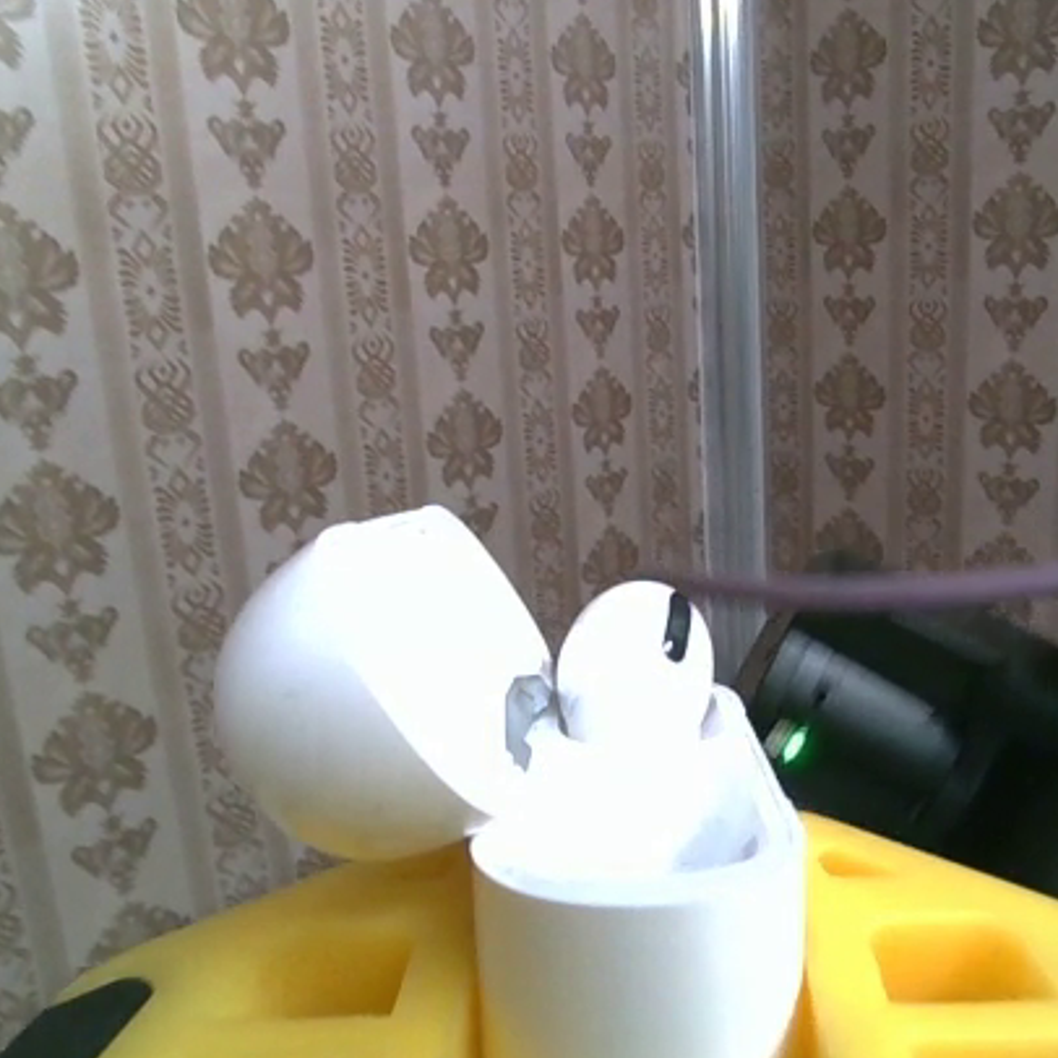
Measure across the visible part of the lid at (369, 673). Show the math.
Actual size ≈ 1.9 cm
Edges: (289, 561), (477, 824)
Size in pixels = √((477 - 289)² + (824 - 561)²) = 323 px
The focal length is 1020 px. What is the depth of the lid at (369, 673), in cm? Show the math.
Distance from the camera = focal length · actual size / size in pixels = 1020 · 1.9 / 323 = 6.0 cm
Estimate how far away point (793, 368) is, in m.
0.895
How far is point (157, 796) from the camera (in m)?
0.613
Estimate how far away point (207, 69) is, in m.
0.580
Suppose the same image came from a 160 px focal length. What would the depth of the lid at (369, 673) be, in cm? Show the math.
Distance from the camera = focal length · actual size / size in pixels = 160 · 1.9 / 323 = 0.9 cm
